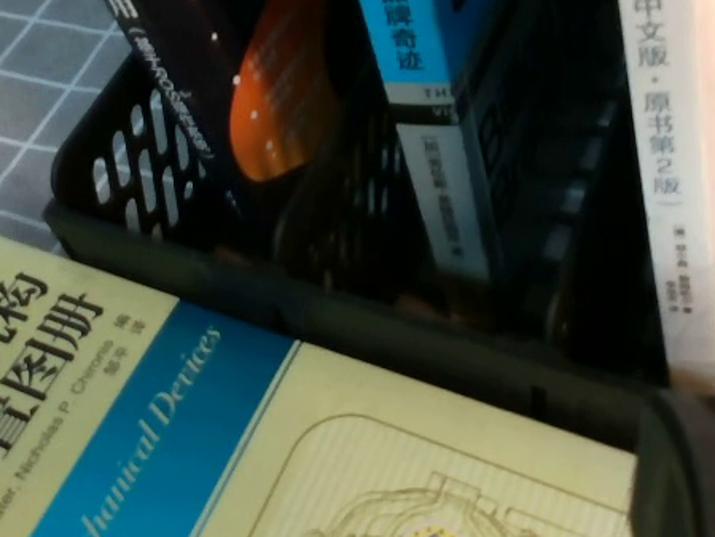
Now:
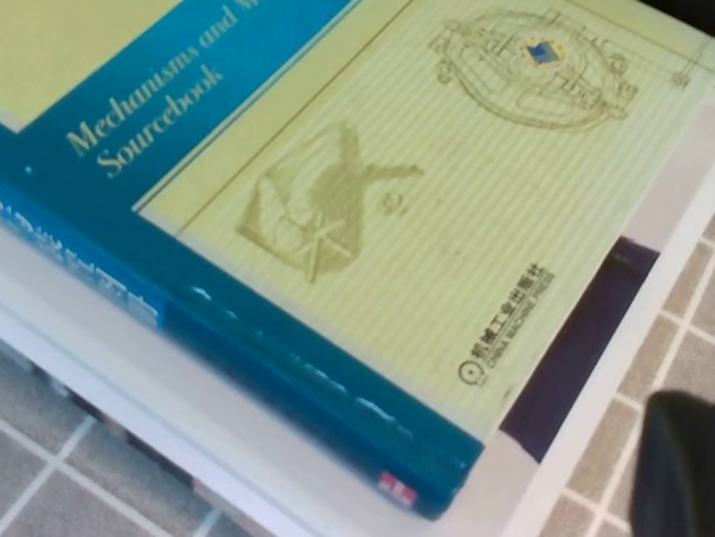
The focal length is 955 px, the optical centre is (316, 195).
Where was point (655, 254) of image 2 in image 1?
out of view
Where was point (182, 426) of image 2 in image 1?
out of view
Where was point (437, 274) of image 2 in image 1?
out of view
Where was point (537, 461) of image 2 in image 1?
out of view
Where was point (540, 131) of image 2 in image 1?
out of view
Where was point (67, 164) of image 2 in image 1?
out of view
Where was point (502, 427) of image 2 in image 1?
out of view
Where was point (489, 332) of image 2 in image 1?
out of view
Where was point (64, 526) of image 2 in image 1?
out of view
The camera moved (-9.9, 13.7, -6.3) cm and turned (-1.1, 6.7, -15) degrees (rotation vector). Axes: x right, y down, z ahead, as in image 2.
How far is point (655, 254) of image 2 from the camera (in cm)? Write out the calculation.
Same point in image 1: out of view, so can't triangulate
Depth by eye ≈ 29.8 cm
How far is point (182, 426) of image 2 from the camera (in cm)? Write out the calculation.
Same point in image 1: out of view, so can't triangulate
Depth by eye ≈ 24.5 cm
